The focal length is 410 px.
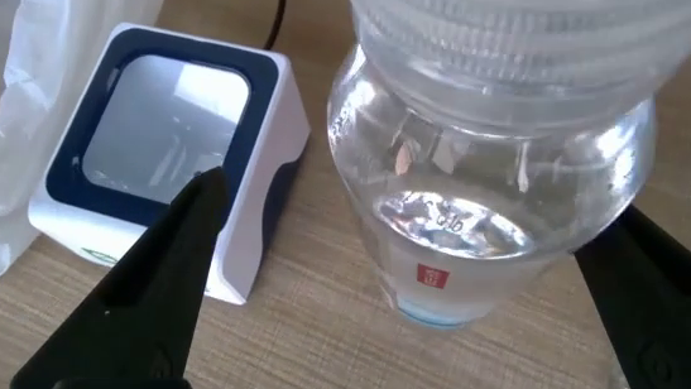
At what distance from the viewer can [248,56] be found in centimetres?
18.5

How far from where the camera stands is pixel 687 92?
259 millimetres

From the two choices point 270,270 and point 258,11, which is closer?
point 270,270

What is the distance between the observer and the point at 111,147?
0.18 m

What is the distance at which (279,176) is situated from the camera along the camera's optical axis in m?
0.20

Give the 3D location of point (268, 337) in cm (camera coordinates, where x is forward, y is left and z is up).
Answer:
(20.2, 3.8, -7.1)

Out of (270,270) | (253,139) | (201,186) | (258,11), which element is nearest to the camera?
(201,186)

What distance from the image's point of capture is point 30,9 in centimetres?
19.6

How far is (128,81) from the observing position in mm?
187

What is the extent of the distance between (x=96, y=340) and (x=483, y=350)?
0.575 ft

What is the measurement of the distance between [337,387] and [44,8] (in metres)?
0.23

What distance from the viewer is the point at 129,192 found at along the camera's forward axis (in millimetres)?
172

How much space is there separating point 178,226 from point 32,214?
12.4 cm

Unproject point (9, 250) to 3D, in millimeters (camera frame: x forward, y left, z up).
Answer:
(209, 171, -29)

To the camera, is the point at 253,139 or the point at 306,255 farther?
the point at 306,255

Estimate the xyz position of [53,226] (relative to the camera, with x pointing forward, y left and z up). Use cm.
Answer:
(17.5, 12.4, -1.4)

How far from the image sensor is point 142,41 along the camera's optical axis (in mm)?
193

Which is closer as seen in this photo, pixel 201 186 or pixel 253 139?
pixel 201 186

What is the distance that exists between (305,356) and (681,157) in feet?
0.80

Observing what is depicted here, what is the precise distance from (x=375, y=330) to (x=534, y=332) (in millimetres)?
78

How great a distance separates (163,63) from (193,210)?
0.12m

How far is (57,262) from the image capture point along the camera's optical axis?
221mm

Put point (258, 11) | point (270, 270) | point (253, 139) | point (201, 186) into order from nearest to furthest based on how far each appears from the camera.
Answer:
point (201, 186), point (253, 139), point (270, 270), point (258, 11)
